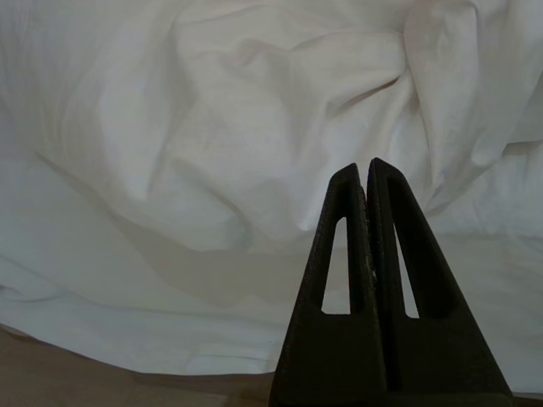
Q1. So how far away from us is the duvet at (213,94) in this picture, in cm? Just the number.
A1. 29.6

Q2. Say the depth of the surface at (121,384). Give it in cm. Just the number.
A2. 86.5

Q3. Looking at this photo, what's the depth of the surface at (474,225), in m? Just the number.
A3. 0.374

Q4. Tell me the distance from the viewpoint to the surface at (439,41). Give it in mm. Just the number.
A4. 293

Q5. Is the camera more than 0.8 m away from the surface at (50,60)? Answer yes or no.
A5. no

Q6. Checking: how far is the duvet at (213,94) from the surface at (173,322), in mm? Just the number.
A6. 343

